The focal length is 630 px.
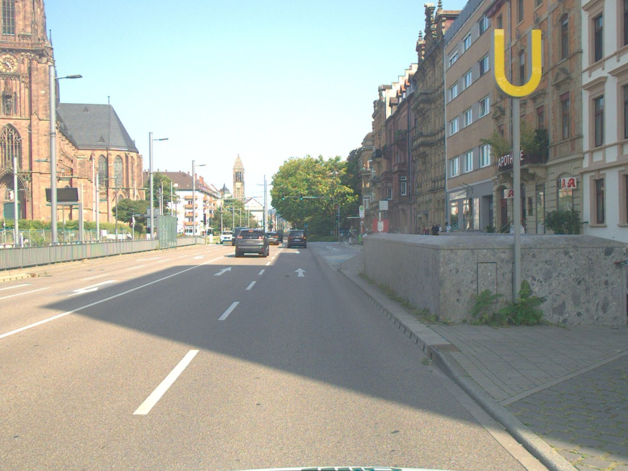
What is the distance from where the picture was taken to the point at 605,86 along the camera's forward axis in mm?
27300

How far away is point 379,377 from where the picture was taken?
6839 millimetres

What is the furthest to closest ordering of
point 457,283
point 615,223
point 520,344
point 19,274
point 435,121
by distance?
point 435,121, point 615,223, point 19,274, point 457,283, point 520,344

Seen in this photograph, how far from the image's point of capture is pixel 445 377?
681 cm

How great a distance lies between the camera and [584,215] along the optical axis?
29.5m

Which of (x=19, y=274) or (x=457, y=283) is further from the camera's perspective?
(x=19, y=274)

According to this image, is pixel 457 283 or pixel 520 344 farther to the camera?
pixel 457 283

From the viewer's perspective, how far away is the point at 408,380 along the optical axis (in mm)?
6674

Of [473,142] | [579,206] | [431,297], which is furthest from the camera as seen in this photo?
[473,142]

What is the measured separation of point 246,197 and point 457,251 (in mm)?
70061

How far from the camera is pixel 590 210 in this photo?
95.1 ft

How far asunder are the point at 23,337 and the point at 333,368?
195 inches

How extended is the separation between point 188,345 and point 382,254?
363 inches

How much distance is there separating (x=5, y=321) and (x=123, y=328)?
244cm

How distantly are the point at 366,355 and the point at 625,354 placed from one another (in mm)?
3196

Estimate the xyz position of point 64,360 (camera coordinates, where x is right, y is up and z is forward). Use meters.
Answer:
(-2.99, -1.43, 7.65)

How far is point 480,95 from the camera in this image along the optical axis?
45.5 metres

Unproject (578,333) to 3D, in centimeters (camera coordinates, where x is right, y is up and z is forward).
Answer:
(386, -136, 924)

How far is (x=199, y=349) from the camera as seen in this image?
8.43 m

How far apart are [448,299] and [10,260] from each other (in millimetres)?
19762

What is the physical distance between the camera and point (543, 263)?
10.1 m

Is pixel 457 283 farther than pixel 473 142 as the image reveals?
No

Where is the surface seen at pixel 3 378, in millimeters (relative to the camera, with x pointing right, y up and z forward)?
(-3237, -1425, 6645)
